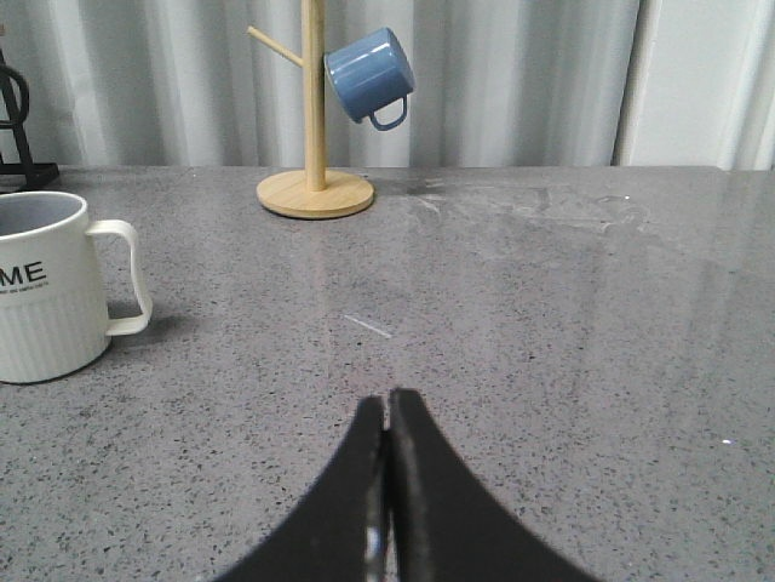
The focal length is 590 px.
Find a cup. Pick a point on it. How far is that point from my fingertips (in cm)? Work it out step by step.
Where the fingertips would meet: pixel (395, 439), depth ≈ 11.7 cm
Cup: pixel (57, 327), depth ≈ 34.4 cm
Ahead = object depth − fingertip depth = 34.4 − 11.7 = 22.7 cm
Right of the fingertips ≈ -19.3 cm
Down from the fingertips ≈ -0.3 cm
Distance = √(ahead² + right² + down²) = √(22.7² + (-19.3)² + (-0.3)²) = 29.8 cm
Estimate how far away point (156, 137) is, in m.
0.780
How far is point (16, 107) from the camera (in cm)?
60.3
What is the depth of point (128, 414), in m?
0.329
